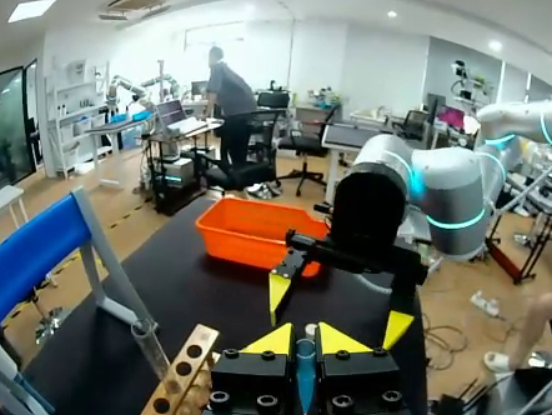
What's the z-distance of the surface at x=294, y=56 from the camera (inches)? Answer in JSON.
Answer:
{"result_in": 181.0}
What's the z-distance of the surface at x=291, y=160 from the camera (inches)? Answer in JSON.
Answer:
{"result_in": 144.6}
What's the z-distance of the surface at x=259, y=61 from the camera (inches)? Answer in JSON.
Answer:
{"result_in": 190.2}
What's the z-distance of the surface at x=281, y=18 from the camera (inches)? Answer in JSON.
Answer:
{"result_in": 168.6}
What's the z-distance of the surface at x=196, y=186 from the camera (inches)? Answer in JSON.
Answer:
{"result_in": 110.4}
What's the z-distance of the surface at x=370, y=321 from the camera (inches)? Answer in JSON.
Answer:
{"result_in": 17.6}
